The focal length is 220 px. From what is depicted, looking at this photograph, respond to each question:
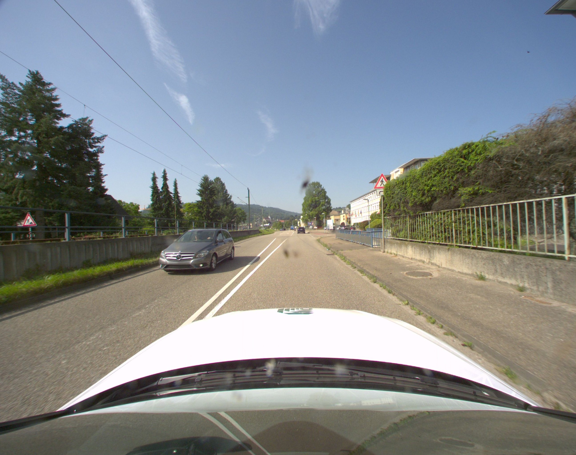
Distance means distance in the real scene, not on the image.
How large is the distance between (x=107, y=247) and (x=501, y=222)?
40.9 ft

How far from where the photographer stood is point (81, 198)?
22.5 meters

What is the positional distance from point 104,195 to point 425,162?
41.9 m

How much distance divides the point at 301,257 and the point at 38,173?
28.6m

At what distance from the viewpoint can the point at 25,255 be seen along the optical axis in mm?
5824

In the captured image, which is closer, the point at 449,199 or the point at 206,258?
the point at 449,199

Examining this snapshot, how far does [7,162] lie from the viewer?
2105 centimetres

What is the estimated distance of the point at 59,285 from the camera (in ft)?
17.2

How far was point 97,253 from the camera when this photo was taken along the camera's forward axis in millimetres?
8041

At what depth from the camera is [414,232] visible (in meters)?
8.28

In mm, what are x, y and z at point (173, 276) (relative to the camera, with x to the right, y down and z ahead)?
(-3987, 1661, 7227)

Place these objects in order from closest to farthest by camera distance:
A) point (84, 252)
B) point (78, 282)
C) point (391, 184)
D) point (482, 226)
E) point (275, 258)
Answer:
point (482, 226)
point (78, 282)
point (84, 252)
point (391, 184)
point (275, 258)

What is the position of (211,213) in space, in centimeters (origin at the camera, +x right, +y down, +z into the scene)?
(-2409, -364, 6420)

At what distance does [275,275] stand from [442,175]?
5.83m

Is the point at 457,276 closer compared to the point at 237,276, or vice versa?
the point at 457,276

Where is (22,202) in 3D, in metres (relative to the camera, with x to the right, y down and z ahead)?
(-23.74, -2.04, 18.95)

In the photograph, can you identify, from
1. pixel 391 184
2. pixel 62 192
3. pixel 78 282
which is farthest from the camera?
pixel 62 192

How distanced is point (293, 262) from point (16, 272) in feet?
27.3

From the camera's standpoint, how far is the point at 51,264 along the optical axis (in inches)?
254

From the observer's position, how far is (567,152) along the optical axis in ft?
11.7

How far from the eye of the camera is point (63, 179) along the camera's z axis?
2414 cm

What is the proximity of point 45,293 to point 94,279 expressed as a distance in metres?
1.25

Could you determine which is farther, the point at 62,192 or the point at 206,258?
the point at 62,192
